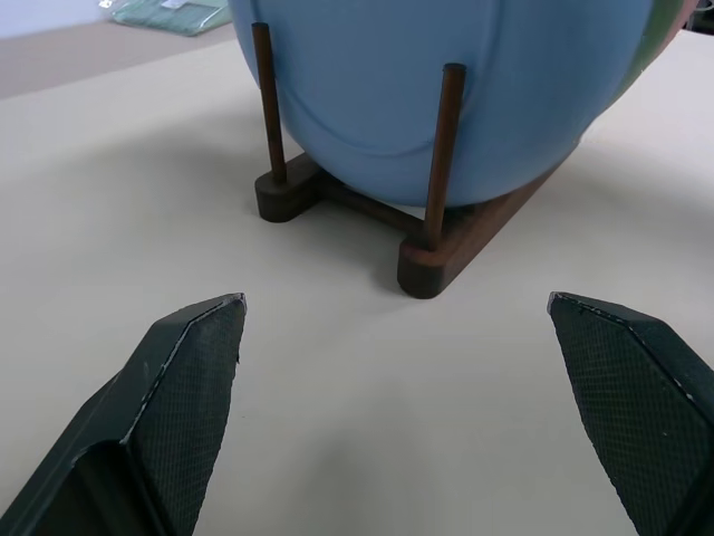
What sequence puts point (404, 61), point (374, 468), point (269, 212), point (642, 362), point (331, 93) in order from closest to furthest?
1. point (642, 362)
2. point (374, 468)
3. point (404, 61)
4. point (331, 93)
5. point (269, 212)

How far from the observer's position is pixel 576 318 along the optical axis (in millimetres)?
90

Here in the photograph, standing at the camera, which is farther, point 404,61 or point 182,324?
point 404,61

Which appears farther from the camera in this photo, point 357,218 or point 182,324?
point 357,218

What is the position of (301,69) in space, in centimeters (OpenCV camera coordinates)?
(-2.4, -8.8, 19.0)

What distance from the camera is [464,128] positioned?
160 millimetres

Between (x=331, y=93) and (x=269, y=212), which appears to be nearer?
(x=331, y=93)

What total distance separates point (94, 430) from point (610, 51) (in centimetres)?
17.3

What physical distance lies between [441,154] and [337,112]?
0.056 meters

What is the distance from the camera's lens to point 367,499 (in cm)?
12.5

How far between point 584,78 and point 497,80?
3.0cm

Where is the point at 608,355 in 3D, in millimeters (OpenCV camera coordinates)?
(46, 15, 79)

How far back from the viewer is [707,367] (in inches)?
2.56

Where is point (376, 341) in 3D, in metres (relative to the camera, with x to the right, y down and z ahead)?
(0.008, 0.028, 0.178)

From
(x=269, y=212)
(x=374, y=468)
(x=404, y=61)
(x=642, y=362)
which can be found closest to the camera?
(x=642, y=362)

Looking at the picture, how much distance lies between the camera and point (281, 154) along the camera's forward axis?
23.2 cm

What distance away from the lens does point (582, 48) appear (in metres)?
0.137

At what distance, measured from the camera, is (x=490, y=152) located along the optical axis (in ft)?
0.543

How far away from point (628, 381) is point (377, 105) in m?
0.139

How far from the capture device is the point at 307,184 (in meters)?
0.242

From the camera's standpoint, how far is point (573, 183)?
0.275 meters

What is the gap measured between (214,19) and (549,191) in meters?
0.488

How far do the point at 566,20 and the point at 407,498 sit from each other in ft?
0.492
